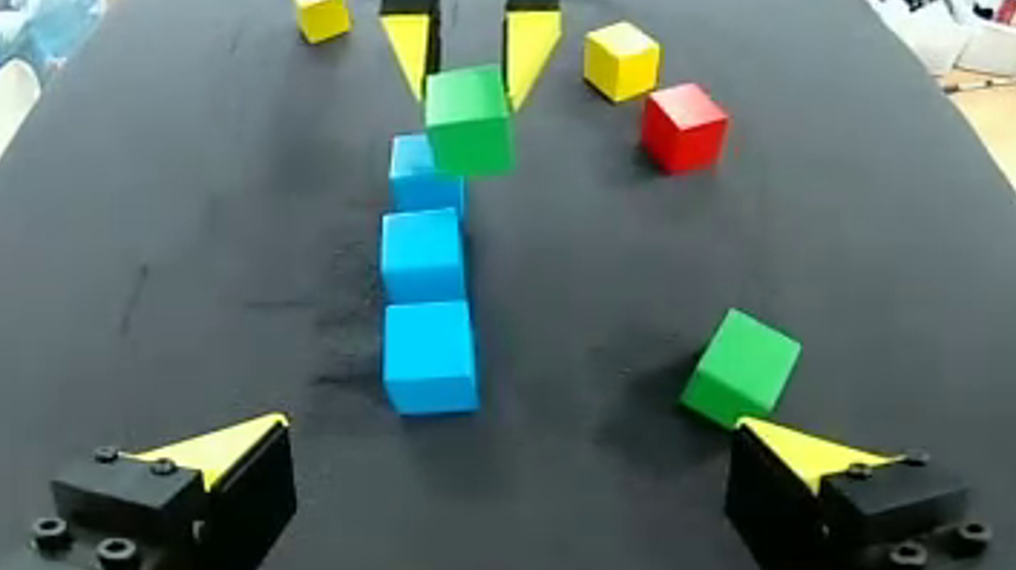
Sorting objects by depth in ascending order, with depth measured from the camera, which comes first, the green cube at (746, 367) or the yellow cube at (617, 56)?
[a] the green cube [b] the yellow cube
a
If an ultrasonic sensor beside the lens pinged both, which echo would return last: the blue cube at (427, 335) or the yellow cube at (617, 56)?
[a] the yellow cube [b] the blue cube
a
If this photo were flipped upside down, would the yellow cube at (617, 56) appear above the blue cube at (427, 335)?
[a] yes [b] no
b
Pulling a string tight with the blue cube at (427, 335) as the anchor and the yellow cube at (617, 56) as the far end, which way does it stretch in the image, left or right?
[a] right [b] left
a
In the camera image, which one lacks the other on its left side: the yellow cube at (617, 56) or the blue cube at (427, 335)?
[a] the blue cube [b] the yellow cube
a
